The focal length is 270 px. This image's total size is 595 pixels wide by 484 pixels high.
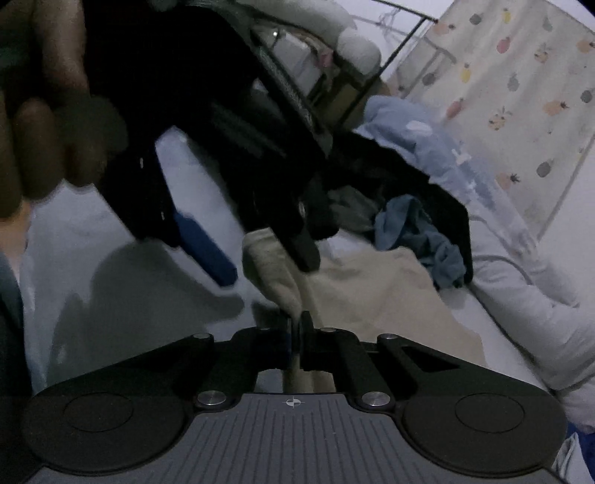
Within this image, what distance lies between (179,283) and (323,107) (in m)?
1.284

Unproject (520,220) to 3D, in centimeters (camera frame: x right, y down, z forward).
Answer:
(77.4, -8.9, 70.8)

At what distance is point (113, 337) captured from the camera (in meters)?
0.131

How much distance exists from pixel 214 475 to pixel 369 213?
42.7 centimetres

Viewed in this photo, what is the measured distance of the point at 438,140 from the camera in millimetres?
762

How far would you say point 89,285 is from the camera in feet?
0.459

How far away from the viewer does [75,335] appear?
11.5 centimetres

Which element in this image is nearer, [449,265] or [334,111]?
[449,265]

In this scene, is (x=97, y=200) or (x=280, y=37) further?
(x=280, y=37)

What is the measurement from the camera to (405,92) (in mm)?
1228

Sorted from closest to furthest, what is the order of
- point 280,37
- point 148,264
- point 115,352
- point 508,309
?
point 115,352, point 148,264, point 508,309, point 280,37

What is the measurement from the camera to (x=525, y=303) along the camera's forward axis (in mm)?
506

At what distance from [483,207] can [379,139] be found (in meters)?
0.413

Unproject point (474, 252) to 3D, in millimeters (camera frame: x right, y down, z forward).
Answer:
(460, 15, 597)

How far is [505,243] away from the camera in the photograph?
692mm

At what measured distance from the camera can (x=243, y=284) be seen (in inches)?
8.68

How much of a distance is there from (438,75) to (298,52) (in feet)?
2.460
